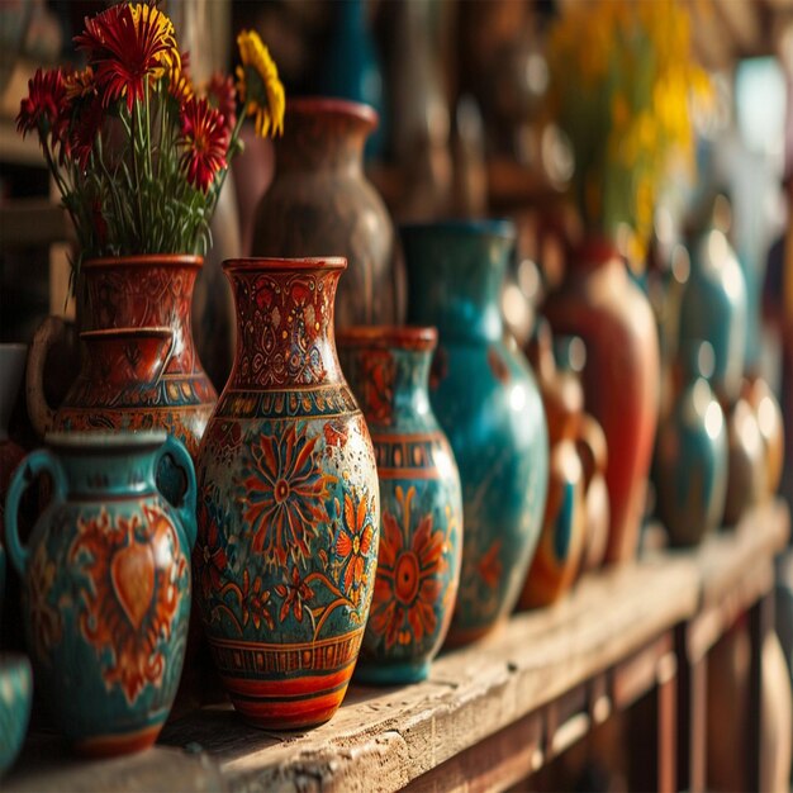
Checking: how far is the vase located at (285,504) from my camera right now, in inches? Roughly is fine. It's roughly 45 in from the lens.
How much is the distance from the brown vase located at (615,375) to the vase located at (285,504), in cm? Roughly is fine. They're about 70 cm apart.
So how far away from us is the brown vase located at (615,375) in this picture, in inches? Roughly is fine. The depth is 69 in.
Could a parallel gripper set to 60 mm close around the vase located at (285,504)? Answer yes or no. no
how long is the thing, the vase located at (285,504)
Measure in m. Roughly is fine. That's around 0.33 m.
